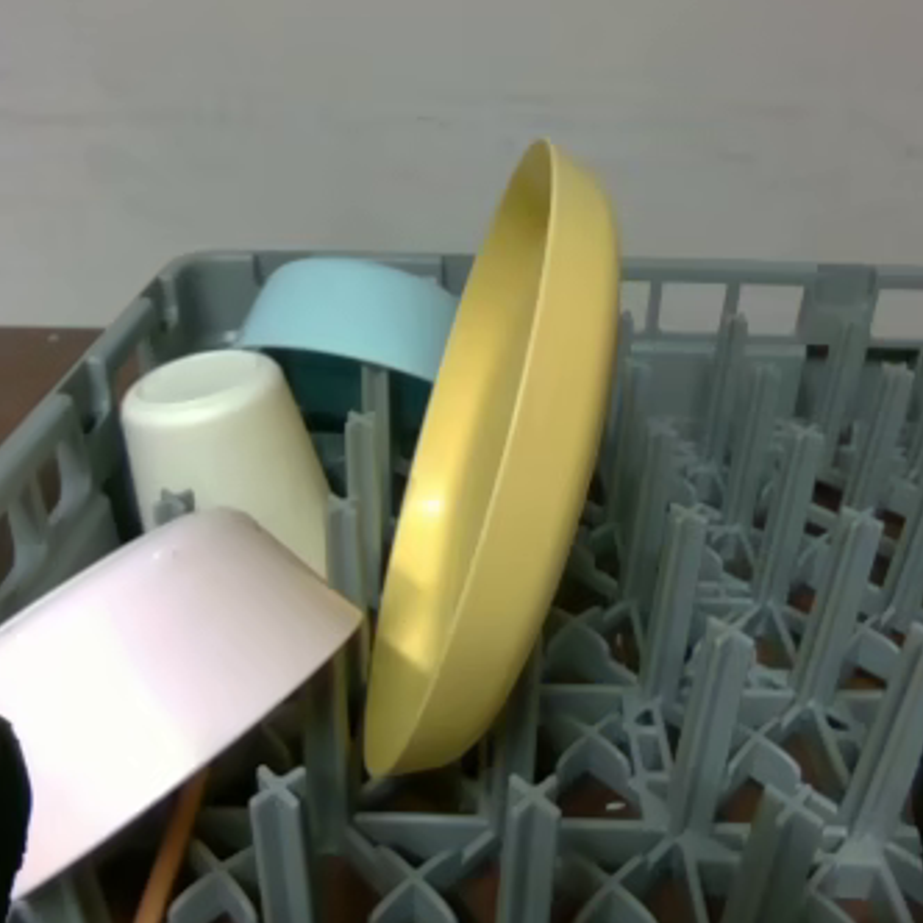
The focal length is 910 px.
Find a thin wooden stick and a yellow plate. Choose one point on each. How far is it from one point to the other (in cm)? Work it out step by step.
Thin wooden stick: at (148, 916), depth ≈ 23.5 cm
Yellow plate: at (521, 443), depth ≈ 18.0 cm
Offset in the image plane ≈ 15.4 cm
Depth offset = 23.5 - 18.0 = 5.5 cm
Total distance = sqrt(offset in the image plane^2 + depth offset^2) = sqrt(15.4^2 + 5.5^2) = 16.4 cm
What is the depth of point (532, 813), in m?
0.183
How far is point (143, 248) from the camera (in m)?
0.596
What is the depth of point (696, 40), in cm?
52.7
